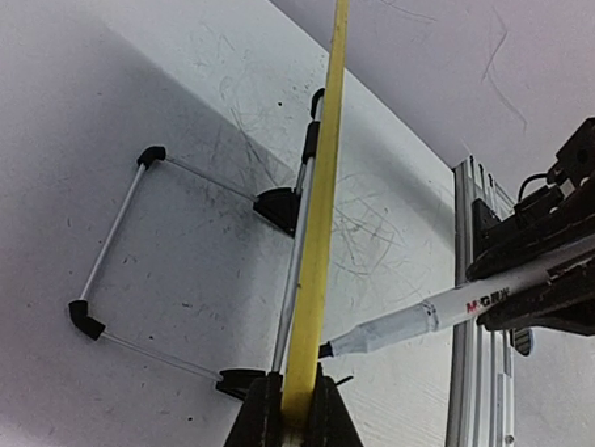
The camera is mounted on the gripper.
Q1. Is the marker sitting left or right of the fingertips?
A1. Right, as far as I can tell.

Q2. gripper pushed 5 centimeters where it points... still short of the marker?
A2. no

